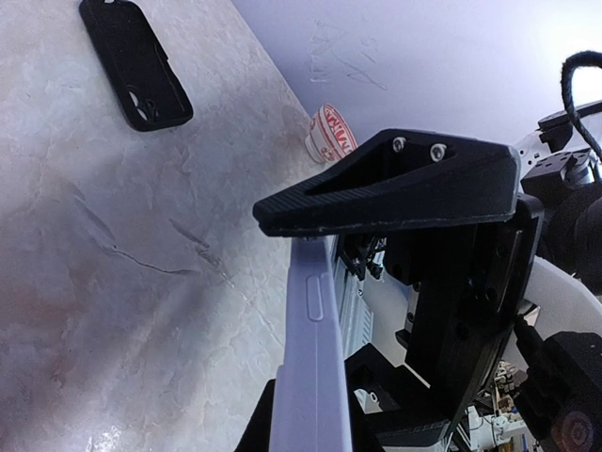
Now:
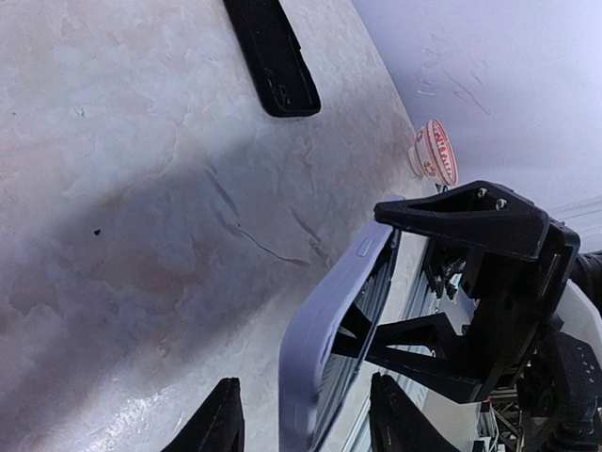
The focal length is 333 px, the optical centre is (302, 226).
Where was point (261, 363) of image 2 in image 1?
[163, 380]
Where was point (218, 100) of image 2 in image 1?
[81, 126]
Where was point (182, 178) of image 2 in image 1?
[50, 211]
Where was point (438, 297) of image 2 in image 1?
[361, 279]
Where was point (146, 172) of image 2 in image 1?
[15, 212]
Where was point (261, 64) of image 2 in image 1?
[124, 82]
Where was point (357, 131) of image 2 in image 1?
[241, 130]
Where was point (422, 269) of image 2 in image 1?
[337, 255]
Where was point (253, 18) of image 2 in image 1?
[116, 37]
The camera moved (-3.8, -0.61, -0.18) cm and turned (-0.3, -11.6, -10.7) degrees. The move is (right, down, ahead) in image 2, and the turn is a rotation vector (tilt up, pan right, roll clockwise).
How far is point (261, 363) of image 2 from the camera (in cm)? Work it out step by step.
In image 1: (163, 380)
Lens distortion: too large to triangulate
Estimated depth ≈ 19.5 cm
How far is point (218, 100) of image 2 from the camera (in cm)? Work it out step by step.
In image 1: (81, 126)
Lens distortion: too large to triangulate
Estimated depth ≈ 21.2 cm
